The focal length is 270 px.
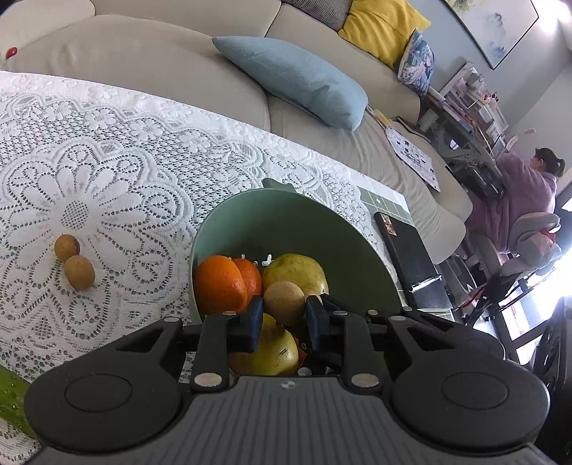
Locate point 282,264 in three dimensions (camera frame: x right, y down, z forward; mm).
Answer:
(-4, 22, 229)

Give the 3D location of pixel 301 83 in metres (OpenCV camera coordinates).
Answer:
(0.036, -0.385, 0.582)

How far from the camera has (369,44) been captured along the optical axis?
99.6 cm

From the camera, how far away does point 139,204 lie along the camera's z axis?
0.24 m

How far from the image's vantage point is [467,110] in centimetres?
133.2

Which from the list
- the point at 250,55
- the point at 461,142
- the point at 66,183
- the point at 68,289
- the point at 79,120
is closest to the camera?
the point at 68,289

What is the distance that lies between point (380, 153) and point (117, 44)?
0.81 metres

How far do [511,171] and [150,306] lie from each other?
5.067 ft

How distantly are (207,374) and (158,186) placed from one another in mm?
262

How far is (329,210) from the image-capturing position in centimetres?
26.3

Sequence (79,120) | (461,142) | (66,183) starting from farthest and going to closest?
(461,142) → (79,120) → (66,183)

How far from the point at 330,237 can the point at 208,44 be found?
2.365 ft

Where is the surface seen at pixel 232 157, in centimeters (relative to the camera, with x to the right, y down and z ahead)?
(-8.0, -11.8, 37.3)

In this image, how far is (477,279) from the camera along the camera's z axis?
155.0 cm

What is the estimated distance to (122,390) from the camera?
0.159 ft

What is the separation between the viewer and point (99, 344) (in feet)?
0.50

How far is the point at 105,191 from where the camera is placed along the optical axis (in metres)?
0.23

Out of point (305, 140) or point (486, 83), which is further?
point (486, 83)

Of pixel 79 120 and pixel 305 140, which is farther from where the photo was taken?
pixel 305 140

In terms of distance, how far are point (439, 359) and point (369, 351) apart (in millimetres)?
22

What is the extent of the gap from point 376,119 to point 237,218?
105.5 cm

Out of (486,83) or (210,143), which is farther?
(486,83)

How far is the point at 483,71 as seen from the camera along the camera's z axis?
3.967 feet
